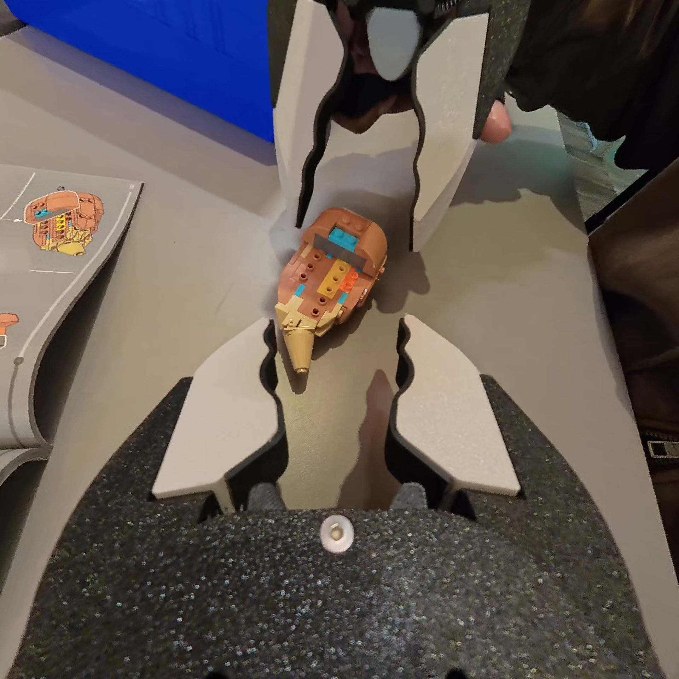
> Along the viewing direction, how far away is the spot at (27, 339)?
121 mm
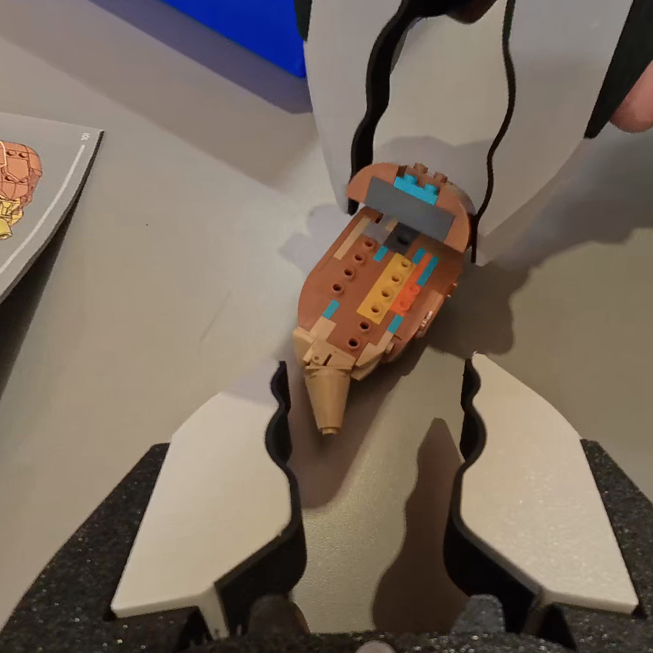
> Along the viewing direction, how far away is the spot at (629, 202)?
253 mm
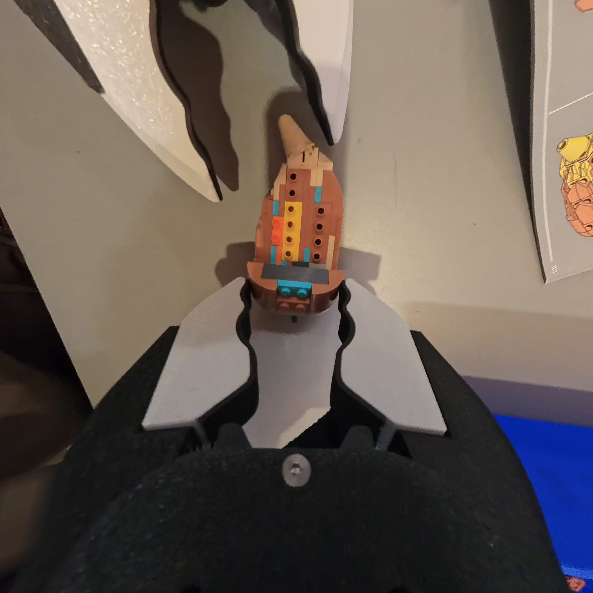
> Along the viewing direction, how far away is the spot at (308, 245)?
139 mm
